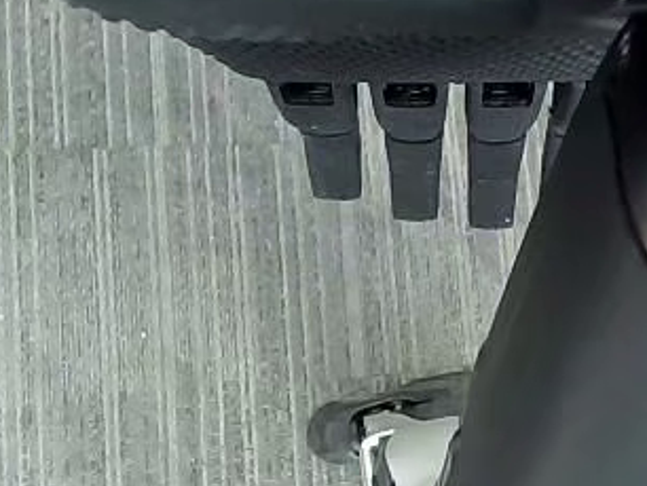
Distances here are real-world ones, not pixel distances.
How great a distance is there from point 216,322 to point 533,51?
0.504m

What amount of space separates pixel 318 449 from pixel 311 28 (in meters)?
0.522

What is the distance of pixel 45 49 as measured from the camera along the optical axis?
1.908 feet

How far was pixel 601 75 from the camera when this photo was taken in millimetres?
58

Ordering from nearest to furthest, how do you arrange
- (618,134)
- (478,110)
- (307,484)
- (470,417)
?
1. (618,134)
2. (470,417)
3. (478,110)
4. (307,484)

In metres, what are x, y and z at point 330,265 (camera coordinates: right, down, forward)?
(0.007, 0.020, 0.569)

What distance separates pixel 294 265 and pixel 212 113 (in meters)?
0.150

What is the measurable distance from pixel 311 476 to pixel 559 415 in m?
0.536

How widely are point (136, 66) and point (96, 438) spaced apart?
0.305 meters

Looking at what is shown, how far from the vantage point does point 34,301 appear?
574 millimetres

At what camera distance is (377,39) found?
9.0 centimetres

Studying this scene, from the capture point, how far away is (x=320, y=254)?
0.570 meters

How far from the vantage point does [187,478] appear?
22.37 inches

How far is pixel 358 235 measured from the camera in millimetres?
570

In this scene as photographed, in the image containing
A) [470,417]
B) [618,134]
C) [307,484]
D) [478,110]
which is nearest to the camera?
[618,134]

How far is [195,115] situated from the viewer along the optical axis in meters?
0.579

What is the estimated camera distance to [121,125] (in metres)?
0.576

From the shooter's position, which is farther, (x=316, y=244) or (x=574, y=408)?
(x=316, y=244)

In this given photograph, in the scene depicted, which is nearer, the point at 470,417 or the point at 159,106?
the point at 470,417

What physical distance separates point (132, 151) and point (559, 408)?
1.813 ft

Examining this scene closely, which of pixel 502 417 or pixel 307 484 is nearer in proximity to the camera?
pixel 502 417

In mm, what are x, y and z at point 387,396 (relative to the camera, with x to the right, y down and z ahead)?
(56, 131, 558)

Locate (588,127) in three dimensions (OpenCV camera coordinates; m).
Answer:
(0.025, -0.011, 0.057)
